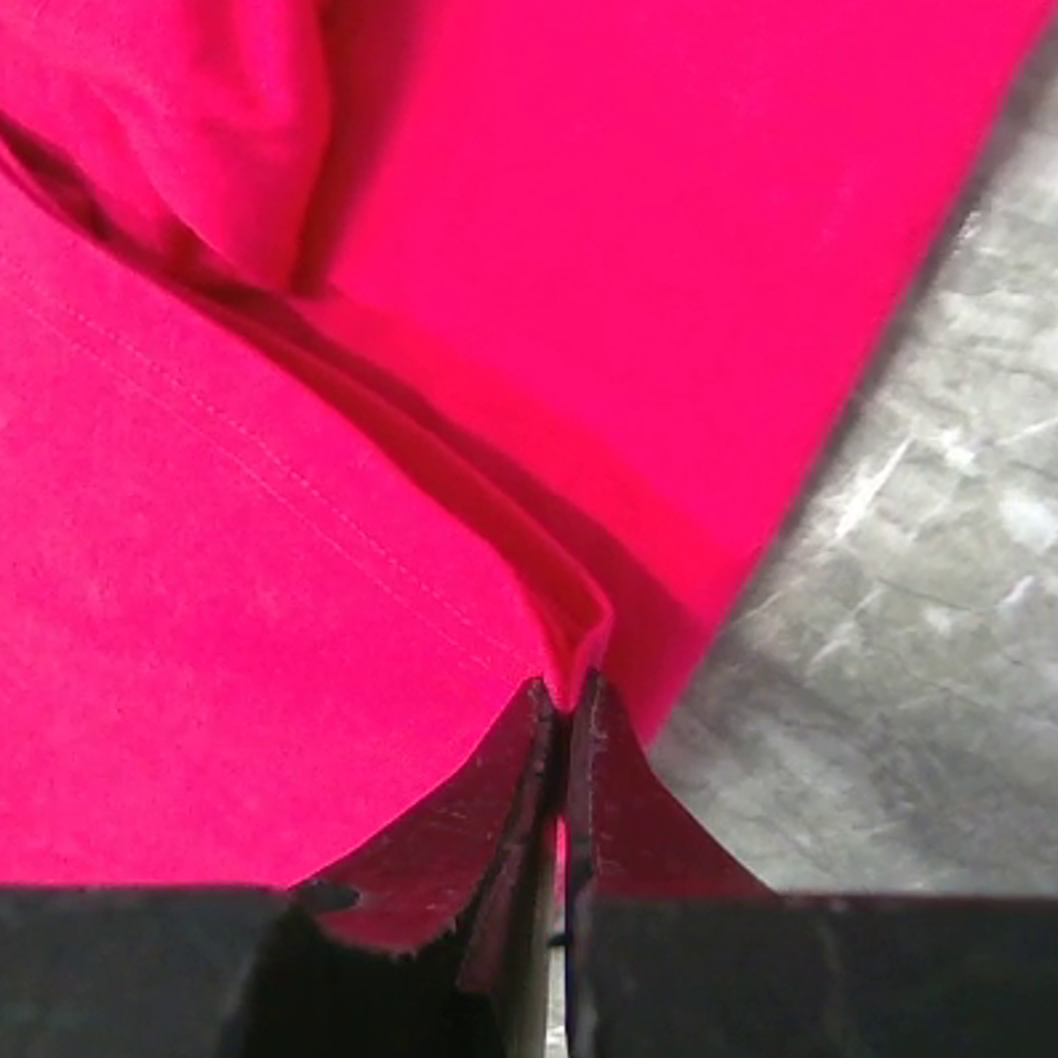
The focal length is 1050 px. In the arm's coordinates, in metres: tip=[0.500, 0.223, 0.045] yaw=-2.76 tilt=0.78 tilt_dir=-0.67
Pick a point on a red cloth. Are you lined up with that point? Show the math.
Red cloth: pixel (257, 334)
Spot straight below the gripper: (630, 667)
Error right in the picture: about -0.068 m
Error up in the picture: about 0.053 m
Picture right, in the arm's axes = (cos(yaw), sin(yaw)) = (cos(-2.76), sin(-2.76)) = (-0.928, -0.372)
Picture up, in the arm's axes = (-sin(yaw), cos(yaw)) = (0.372, -0.928)
Move = error right * picture right + error up * picture up = -0.068 * (-0.928, -0.372) + 0.053 * (0.372, -0.928) = (0.083, -0.024) m
Goal = tip + move = (0.500, 0.223) + (0.083, -0.024) = (0.583, 0.199) m
Length of the move = sqrt(0.083^2 + (-0.024)^2) = 0.086 m
Lined up (within 0.02 m)? 0.086 >= 0.02, so no
